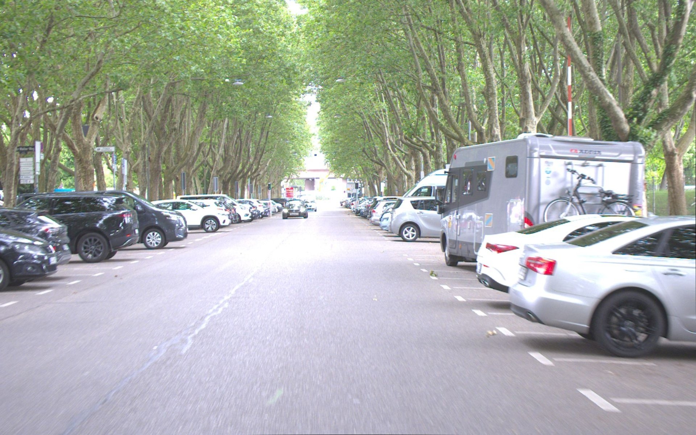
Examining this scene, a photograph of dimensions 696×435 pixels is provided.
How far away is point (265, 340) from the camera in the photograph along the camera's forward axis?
13616mm

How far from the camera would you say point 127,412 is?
8.86 m

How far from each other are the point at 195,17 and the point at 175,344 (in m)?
37.9

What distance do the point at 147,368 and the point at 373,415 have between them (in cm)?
319

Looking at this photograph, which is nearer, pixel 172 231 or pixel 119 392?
pixel 119 392

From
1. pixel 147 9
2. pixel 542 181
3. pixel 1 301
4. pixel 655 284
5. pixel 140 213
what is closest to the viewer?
pixel 655 284

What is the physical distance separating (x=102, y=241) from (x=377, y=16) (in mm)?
24659

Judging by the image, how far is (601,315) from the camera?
485 inches

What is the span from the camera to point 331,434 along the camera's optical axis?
8.19 m

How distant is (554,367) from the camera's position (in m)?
11.6

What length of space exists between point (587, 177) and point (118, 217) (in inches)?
550

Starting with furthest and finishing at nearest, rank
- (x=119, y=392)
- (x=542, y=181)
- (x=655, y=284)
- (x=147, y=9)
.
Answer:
1. (x=147, y=9)
2. (x=542, y=181)
3. (x=655, y=284)
4. (x=119, y=392)

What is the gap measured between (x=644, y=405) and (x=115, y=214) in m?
24.4

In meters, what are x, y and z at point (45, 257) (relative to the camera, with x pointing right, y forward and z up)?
(-5.43, 22.45, -0.80)

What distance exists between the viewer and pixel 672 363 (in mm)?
12391

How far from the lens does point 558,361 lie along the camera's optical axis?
39.5 feet

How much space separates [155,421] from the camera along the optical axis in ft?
28.0

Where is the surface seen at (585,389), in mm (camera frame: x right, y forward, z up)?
(1972, 10208, -1442)

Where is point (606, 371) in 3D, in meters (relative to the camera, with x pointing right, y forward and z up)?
(2.40, 11.43, -1.45)

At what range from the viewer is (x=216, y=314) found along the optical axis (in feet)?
55.1

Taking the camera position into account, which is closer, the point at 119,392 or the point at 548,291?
the point at 119,392

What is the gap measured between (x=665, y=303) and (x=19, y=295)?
40.3ft

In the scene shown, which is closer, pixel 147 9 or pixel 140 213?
pixel 140 213
